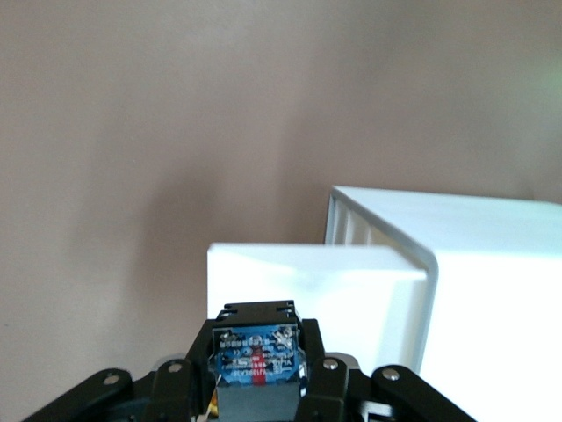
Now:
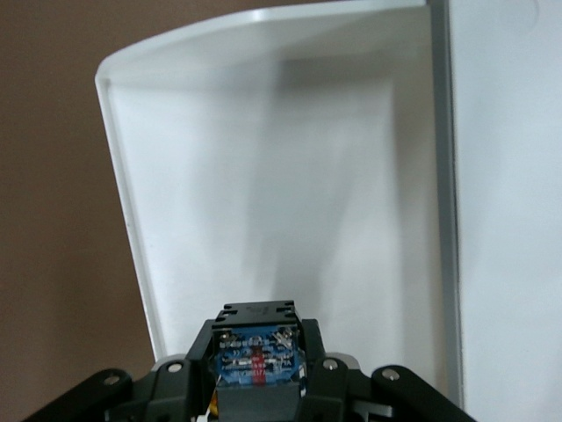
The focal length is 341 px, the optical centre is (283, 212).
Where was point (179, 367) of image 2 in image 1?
on the gripper
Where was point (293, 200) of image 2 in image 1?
hidden
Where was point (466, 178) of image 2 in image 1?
hidden
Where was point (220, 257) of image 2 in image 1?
hidden
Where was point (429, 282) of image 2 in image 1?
hidden
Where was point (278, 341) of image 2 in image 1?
moved
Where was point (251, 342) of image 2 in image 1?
moved
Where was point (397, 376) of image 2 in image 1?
on the gripper
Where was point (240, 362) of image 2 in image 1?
moved
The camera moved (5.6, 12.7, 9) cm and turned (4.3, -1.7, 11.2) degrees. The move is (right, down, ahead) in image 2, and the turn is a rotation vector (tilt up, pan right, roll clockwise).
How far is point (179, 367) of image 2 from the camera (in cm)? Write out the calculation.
In image 1: it moves with the camera, so can't triangulate
Estimated depth ≈ 11.5 cm
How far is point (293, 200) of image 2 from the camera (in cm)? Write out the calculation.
In image 1: hidden, so can't triangulate
Estimated depth ≈ 20.2 cm
